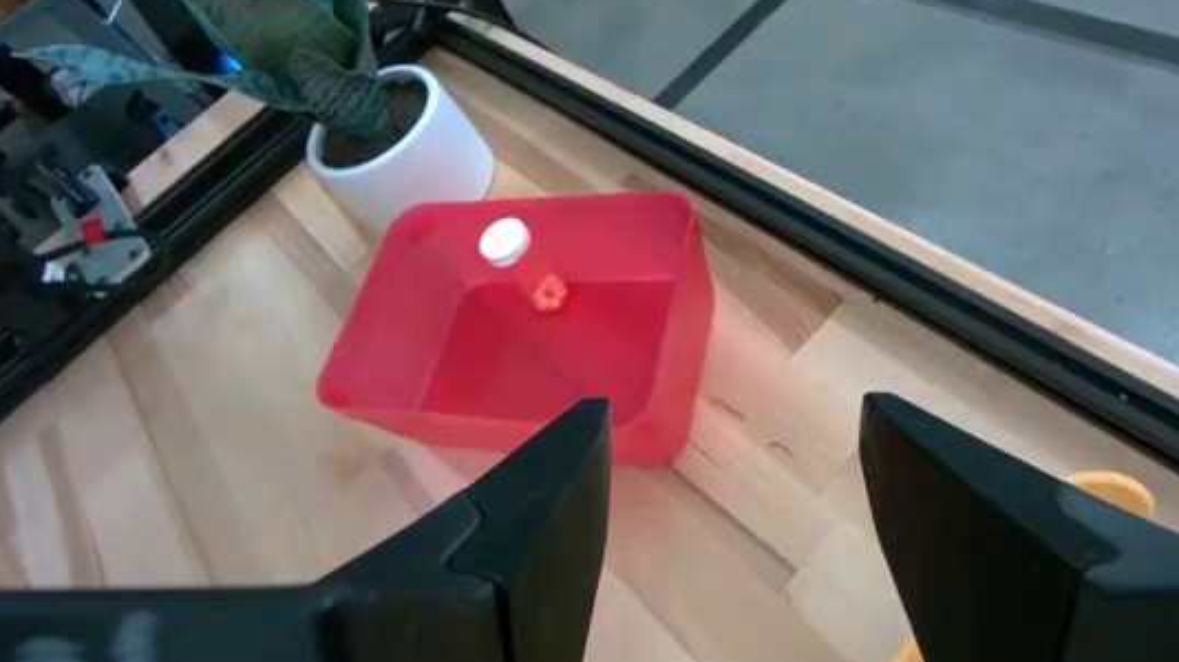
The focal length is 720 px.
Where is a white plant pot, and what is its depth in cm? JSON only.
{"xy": [433, 168], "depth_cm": 45.5}
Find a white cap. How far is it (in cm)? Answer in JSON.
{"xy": [506, 235], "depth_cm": 37.8}
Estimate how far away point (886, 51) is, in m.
1.60
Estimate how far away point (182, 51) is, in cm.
161.7
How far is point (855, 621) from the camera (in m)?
0.29
